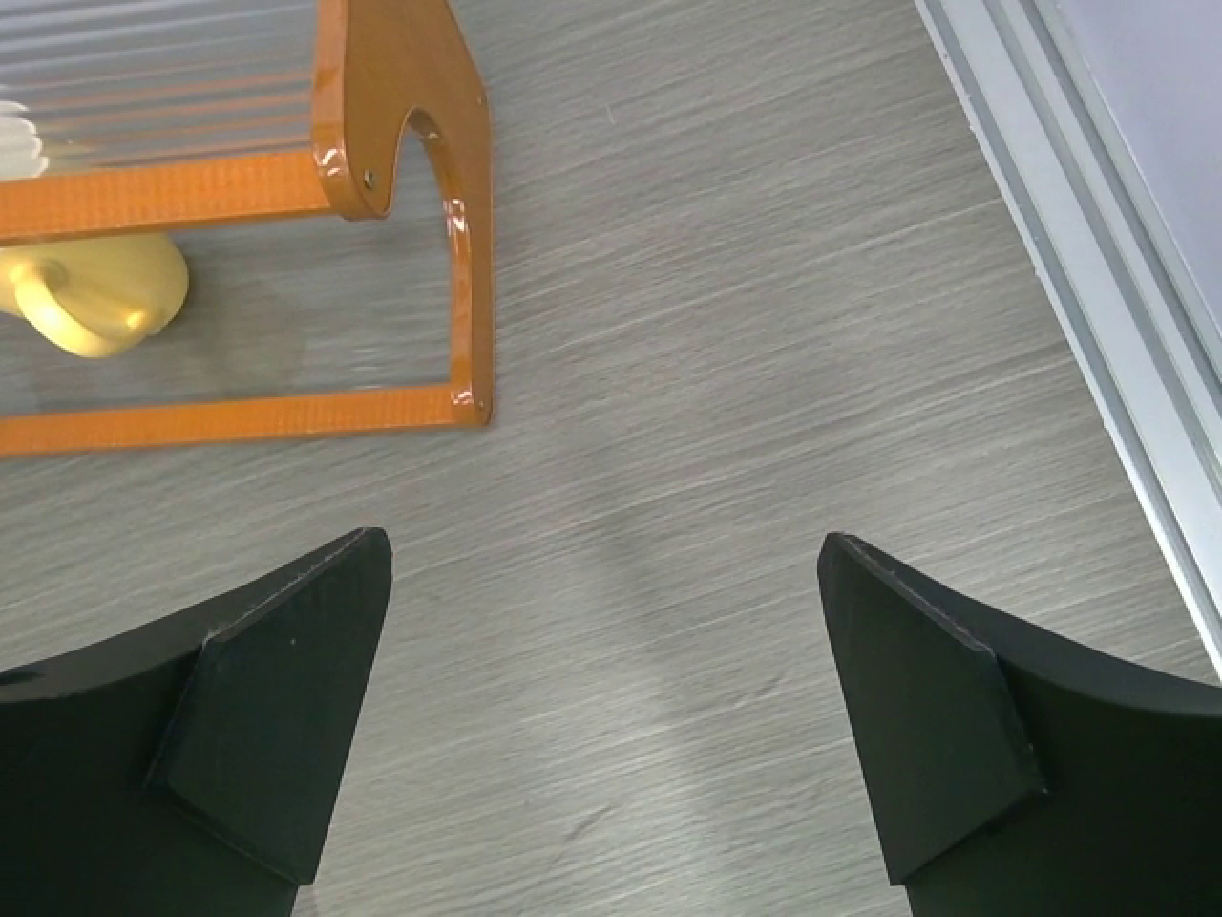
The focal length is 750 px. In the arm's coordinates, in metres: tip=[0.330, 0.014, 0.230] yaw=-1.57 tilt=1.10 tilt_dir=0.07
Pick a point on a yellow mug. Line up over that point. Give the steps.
Yellow mug: at (96, 297)
Spot straight below the gripper: (667, 595)
Offset right in the picture ≈ -0.251 m
Offset up in the picture ≈ 0.129 m
Picture right, in the arm's axes = (cos(yaw), sin(yaw)) = (cos(-1.57), sin(-1.57)) = (0.001, -1.000)
Picture up, in the arm's axes = (-sin(yaw), cos(yaw)) = (1.000, 0.001)
Move = offset right * picture right + offset up * picture up = -0.251 * (0.001, -1.000) + 0.129 * (1.000, 0.001) = (0.129, 0.251) m
New position = tip + move = (0.330, 0.014) + (0.129, 0.251) = (0.459, 0.265) m
Length of the move = sqrt(0.129^2 + 0.251^2) = 0.282 m
Lined up already (within 0.02 m)? 0.282 >= 0.02, so no
